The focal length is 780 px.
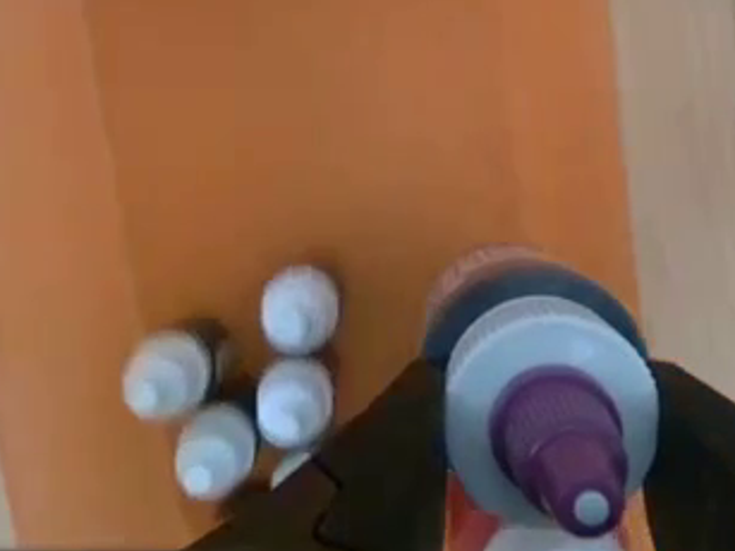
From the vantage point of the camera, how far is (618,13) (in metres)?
0.205

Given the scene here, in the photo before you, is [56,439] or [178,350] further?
[56,439]

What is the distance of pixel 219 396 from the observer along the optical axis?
0.702 ft

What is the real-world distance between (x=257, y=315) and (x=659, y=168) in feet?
0.388

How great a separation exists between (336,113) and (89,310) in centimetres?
8.4

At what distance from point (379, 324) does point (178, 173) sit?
66 mm

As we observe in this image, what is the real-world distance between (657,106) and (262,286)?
119mm

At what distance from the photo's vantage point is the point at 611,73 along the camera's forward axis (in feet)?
0.678

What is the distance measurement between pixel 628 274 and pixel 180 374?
12.2cm

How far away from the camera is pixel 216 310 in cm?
21.6

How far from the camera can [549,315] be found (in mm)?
92

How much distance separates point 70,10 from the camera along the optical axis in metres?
0.207

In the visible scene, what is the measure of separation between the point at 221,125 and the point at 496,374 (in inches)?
5.47

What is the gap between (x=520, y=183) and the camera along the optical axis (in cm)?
21.0

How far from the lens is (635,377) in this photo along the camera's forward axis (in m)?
0.090

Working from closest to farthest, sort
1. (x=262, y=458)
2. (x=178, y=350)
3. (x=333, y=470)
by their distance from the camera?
(x=333, y=470) < (x=178, y=350) < (x=262, y=458)

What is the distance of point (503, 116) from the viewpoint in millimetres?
208

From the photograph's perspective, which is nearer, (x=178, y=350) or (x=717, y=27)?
(x=178, y=350)

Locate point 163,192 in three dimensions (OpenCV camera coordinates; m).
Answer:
(-0.052, -0.022, 0.212)

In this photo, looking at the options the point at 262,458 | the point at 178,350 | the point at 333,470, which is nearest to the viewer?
the point at 333,470

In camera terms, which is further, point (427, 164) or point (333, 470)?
point (427, 164)

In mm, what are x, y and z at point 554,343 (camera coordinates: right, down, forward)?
(22, 8, 91)

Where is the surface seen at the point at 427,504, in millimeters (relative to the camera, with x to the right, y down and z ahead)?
(7, 27, 91)
